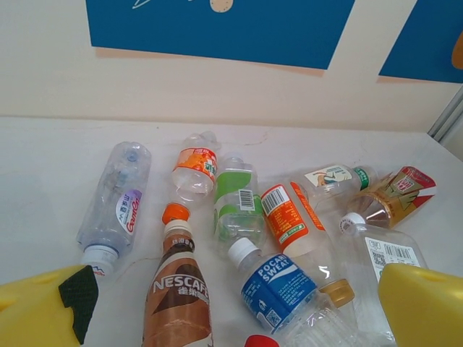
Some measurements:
Zoomed in at the bottom of this image and scrolling up, which of the green-labelled bottle @ (236,202) or the brown Nescafe bottle @ (177,296) comes into view first? Format: JSON -> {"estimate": "the brown Nescafe bottle"}
Suppose this picture is shown in a mirrored, selfie-style preview. Does the blue Pocari Sweat bottle @ (278,286) appear on the left or right side of the brown Nescafe bottle @ (177,296)? Format: JSON -> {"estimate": "left"}
Swiping the orange-labelled bottle @ (195,170) away from the gripper: left or right, from the camera's view? Format: JSON -> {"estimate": "left"}
Nudging the brown Nescafe bottle @ (177,296) sideways with fingers on its right side in the camera's view: away from the gripper or toward the gripper? Format: JSON -> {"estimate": "away from the gripper"}
If this scene were split into depth-ordered layers for compositing, would the layer for the orange-labelled bottle @ (195,170) sit below the layer for the brown Nescafe bottle @ (177,296)? Format: JSON -> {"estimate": "yes"}
Suppose both were swapped for identical balls at the same spots. Which ball would appear larger, the orange-labelled bottle @ (195,170) or the blue Pocari Sweat bottle @ (278,286)? Format: JSON -> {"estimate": "the blue Pocari Sweat bottle"}
